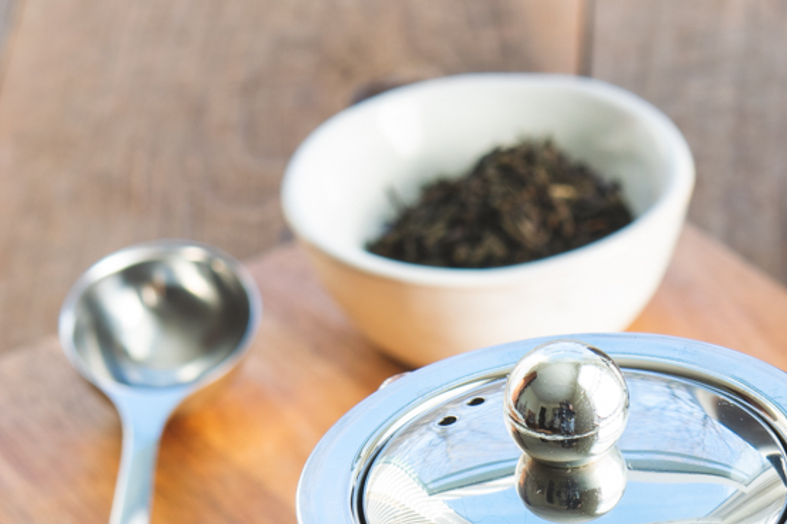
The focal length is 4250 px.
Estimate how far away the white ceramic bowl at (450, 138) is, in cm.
91.0
